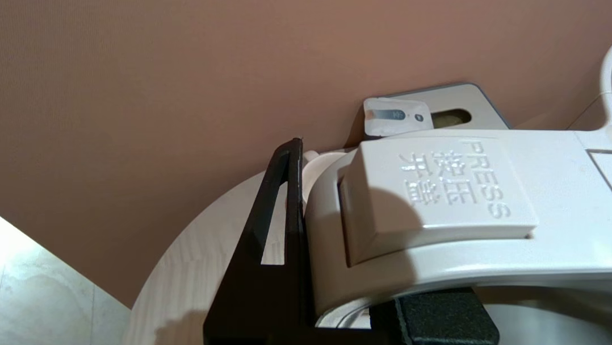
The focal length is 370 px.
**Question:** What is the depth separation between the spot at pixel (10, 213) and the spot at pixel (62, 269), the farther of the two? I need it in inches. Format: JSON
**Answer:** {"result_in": 30.4}

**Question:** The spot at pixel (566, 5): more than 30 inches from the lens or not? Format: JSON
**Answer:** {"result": false}

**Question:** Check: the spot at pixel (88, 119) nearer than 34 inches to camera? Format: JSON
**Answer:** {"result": true}

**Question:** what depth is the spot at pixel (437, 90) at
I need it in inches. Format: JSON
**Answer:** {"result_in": 20.6}

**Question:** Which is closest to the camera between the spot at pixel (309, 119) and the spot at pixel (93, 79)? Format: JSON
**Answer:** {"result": "spot at pixel (93, 79)"}

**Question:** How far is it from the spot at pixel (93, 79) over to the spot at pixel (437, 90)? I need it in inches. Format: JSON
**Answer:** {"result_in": 17.0}

